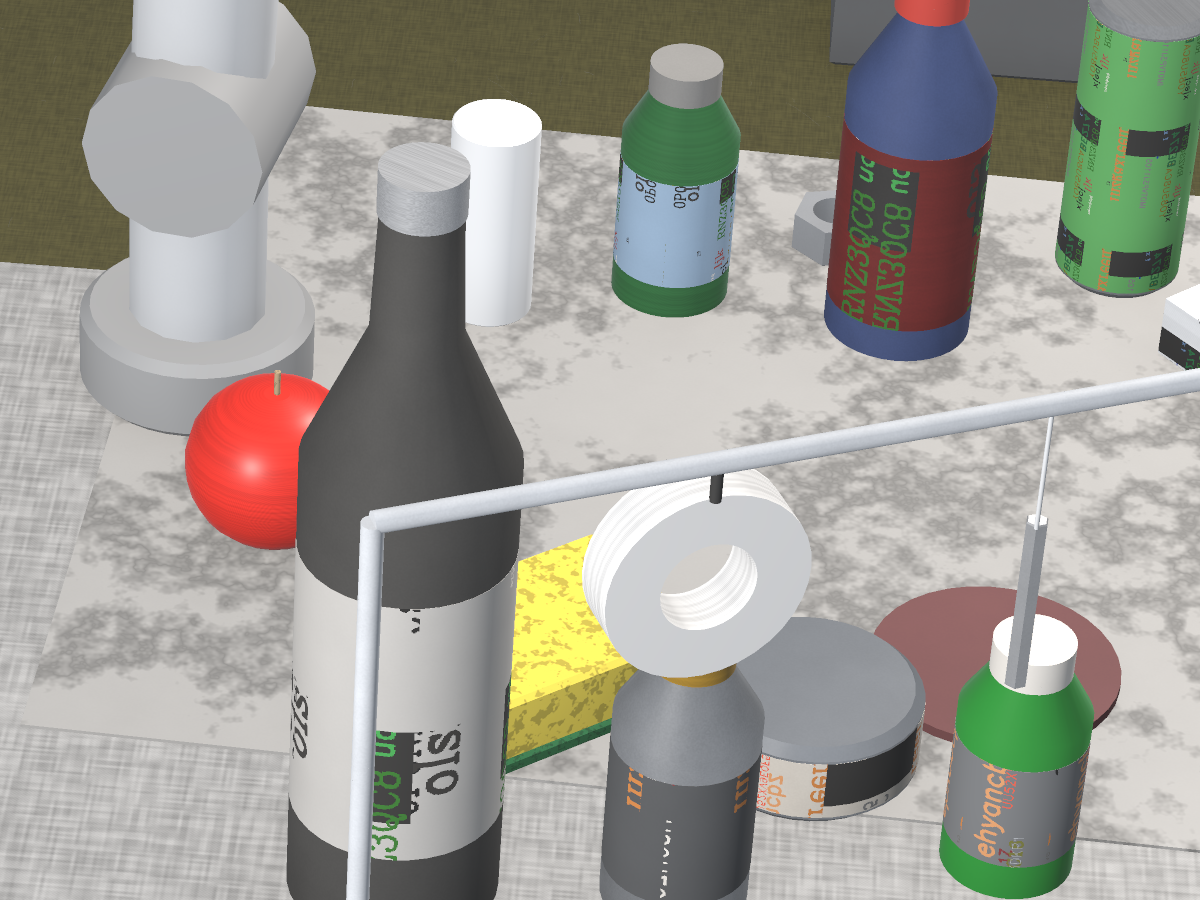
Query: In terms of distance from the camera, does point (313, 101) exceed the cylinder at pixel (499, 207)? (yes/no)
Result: yes
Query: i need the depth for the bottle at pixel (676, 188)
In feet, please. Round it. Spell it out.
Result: seven feet
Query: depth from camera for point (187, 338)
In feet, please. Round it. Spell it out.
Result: seven feet
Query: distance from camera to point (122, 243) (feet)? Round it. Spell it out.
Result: eleven feet
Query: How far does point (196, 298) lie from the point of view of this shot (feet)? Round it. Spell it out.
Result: six feet
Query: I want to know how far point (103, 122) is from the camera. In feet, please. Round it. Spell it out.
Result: six feet
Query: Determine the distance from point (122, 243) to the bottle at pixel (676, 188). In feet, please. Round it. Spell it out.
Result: four feet
